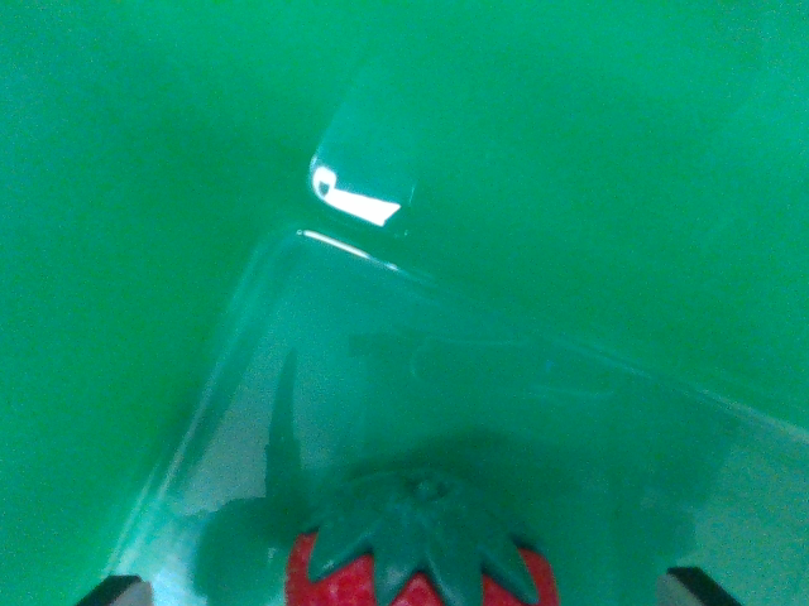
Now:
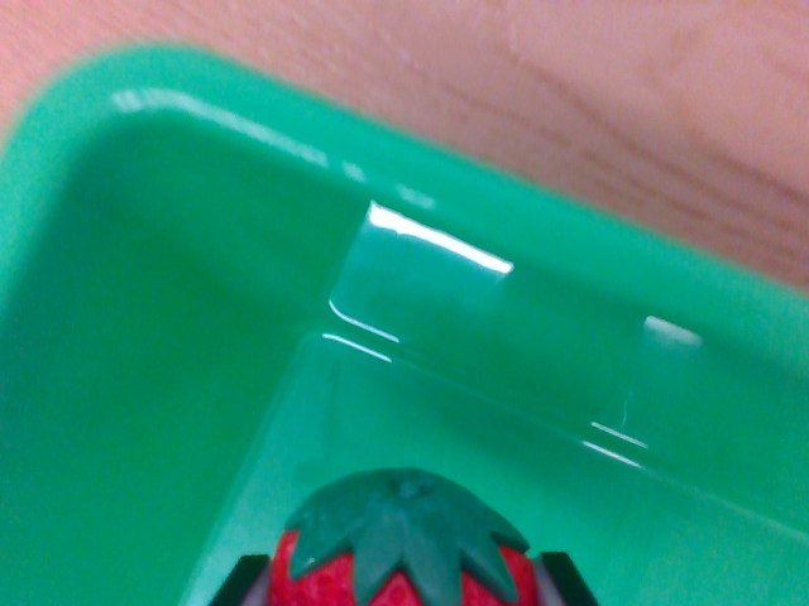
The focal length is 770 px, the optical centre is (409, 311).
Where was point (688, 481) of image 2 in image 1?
out of view
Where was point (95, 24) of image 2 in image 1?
out of view
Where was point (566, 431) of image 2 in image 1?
[659, 375]
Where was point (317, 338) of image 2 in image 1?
[287, 239]
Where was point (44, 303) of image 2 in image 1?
out of view
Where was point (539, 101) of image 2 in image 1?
out of view
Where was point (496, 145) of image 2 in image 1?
out of view
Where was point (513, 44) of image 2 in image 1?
out of view
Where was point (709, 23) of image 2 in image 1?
out of view
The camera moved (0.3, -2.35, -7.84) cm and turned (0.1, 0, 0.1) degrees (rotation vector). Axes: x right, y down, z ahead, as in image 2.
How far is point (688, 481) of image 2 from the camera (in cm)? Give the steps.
In image 1: out of view, so can't triangulate
Depth by eye ≈ 23.6 cm
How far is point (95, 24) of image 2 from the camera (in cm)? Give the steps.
In image 1: out of view, so can't triangulate
Depth by eye ≈ 25.4 cm
